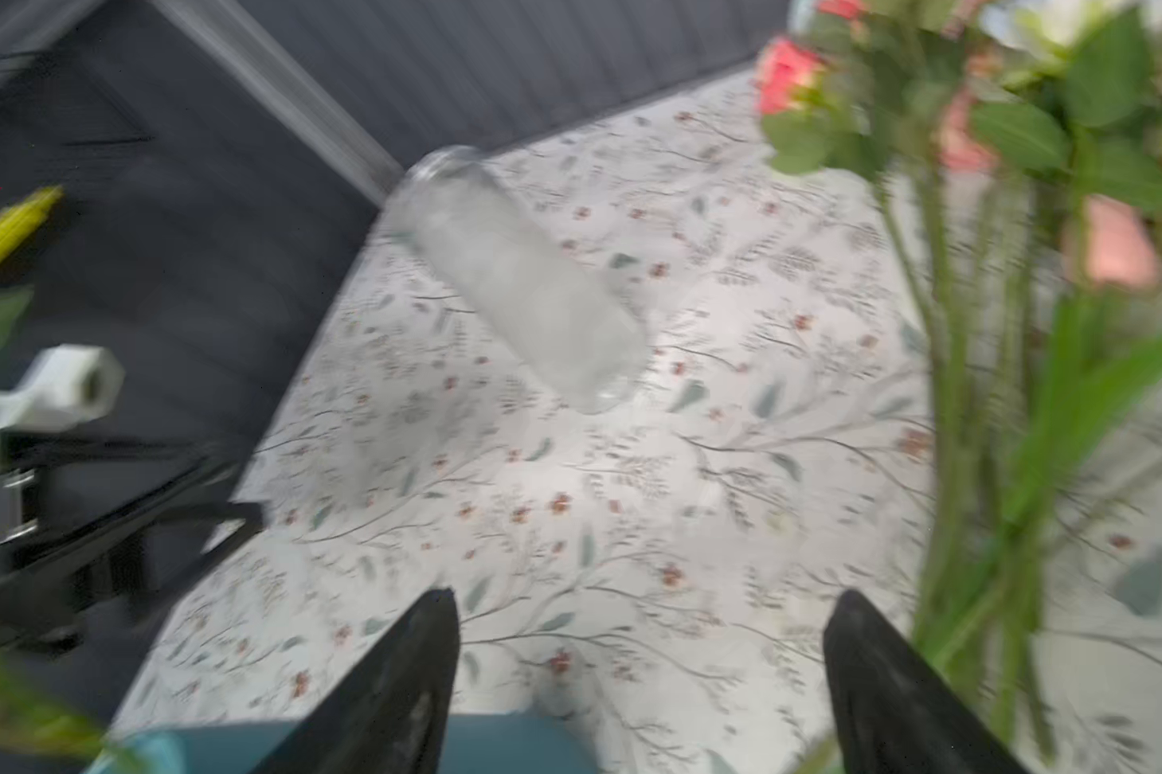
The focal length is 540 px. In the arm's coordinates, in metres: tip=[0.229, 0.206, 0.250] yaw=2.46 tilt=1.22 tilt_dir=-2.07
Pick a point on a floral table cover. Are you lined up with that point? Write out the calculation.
Floral table cover: pixel (647, 544)
Spot straight below the gripper: (862, 735)
Gap right in the image ≈ -0.109 m
Gap up in the image ≈ 0.100 m
Image right, in the arm's axes = (cos(yaw), sin(yaw)) = (cos(2.46), sin(2.46)) = (-0.777, 0.630)
Image up, in the arm's axes = (-sin(yaw), cos(yaw)) = (-0.630, -0.777)
Move = gap right × image right + gap up × image up = -0.109 × (-0.777, 0.630) + 0.100 × (-0.630, -0.777) = (0.022, -0.146) m
Goal = tip + move = (0.229, 0.206) + (0.022, -0.146) = (0.251, 0.060) m
Distance to move = √(0.022² + (-0.146)²) = 0.148 m
Lined up (within 0.02 m)? 0.148 ≥ 0.02, so no
